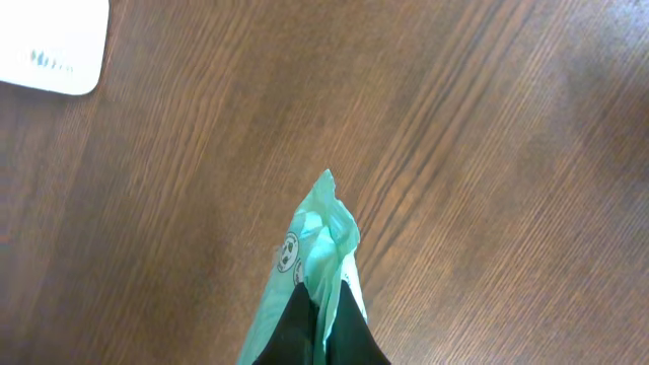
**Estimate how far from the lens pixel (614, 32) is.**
19.5 cm.

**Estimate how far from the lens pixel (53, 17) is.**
23.0 cm.

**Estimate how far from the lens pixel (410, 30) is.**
21.9 cm.

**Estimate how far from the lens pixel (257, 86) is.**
24.5 cm.

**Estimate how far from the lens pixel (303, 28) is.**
23.3 cm.

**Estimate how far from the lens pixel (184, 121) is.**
26.0 cm.

